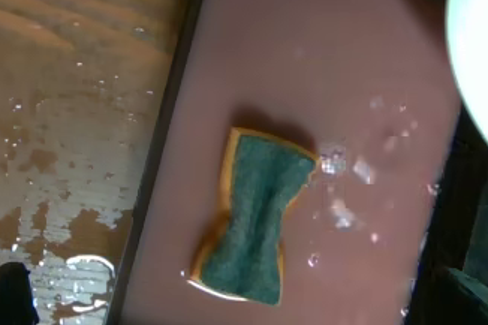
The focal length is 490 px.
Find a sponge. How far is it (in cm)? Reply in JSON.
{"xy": [267, 165], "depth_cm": 27.2}
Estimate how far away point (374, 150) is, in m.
0.30
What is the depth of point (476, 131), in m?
0.31
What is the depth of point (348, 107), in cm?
30.0
